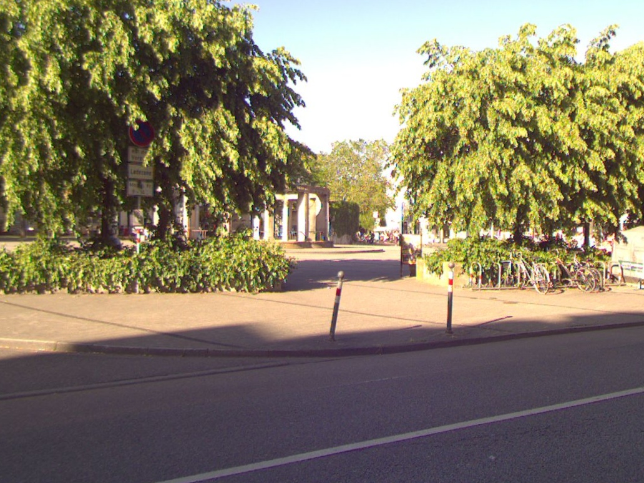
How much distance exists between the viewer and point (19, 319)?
981 centimetres

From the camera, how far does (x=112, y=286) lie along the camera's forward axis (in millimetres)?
13827

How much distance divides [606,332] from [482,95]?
927 cm

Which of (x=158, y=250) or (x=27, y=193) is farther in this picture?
(x=158, y=250)

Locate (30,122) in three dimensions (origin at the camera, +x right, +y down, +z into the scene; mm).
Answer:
(-5703, -2257, 12475)

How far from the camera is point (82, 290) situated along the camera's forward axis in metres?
13.5

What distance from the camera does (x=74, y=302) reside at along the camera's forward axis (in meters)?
11.7

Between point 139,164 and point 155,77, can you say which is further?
point 139,164

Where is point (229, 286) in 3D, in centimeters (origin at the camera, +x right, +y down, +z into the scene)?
(-210, 98, 1440)

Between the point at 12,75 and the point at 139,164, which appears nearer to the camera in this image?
the point at 12,75

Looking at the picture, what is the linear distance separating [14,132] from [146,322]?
208 inches

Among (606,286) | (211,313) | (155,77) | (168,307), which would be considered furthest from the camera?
(606,286)

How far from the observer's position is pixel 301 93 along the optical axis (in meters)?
14.9

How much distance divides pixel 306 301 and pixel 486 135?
6.46m

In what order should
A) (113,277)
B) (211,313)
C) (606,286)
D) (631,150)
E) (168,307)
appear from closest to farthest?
(211,313)
(168,307)
(113,277)
(606,286)
(631,150)

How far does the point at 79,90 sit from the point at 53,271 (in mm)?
3685

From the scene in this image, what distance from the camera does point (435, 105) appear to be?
16.8m

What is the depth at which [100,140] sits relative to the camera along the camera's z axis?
12.9 metres

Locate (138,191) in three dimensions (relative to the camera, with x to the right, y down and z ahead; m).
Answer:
(-3.98, -1.06, 13.74)

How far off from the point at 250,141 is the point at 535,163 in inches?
289

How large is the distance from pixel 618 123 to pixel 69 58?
13971mm

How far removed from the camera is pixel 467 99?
15004 millimetres

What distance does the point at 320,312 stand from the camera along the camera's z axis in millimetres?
10933
